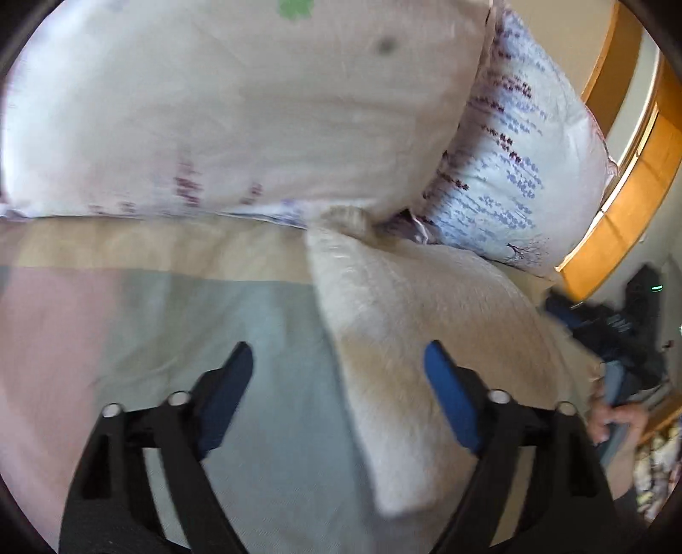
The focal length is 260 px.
Estimate depth: the surface at <463, 168>. Tell me briefly.
=> Looks like 9.9 inches.
Estimate depth: the surface at <126, 381>. Tell me briefly.
=> Looks like 4.6 inches.
Estimate depth: the surface at <460, 158>. Tell me briefly.
=> Looks like 9.7 inches.
Estimate depth: the surface at <185, 347>. Tell me briefly.
=> Looks like 5.9 inches.
Estimate depth: the surface at <235, 292>. Tell me briefly.
=> Looks like 7.5 inches.
Estimate depth: the surface at <302, 405>. Tell me briefly.
=> Looks like 5.9 inches.
